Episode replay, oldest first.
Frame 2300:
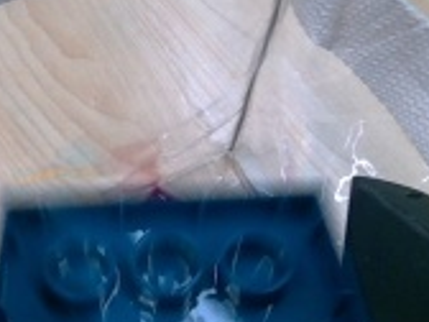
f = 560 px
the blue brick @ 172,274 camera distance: 95 mm
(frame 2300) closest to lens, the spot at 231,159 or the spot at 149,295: The spot at 149,295
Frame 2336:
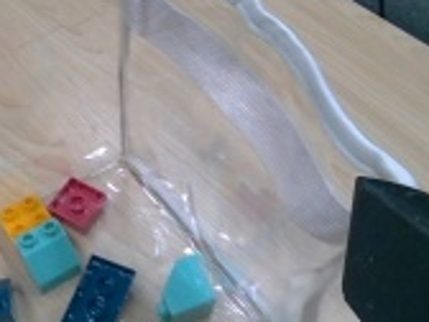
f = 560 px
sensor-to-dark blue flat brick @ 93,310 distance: 337 mm
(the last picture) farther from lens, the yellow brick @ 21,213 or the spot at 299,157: The yellow brick @ 21,213
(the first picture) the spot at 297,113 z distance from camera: 332 mm
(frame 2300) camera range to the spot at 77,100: 324 mm
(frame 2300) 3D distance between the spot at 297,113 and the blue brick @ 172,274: 247 mm
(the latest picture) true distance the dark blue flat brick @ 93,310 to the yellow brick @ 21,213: 86 mm
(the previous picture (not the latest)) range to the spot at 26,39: 339 mm
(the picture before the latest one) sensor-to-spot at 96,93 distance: 327 mm
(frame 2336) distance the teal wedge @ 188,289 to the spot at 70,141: 173 mm
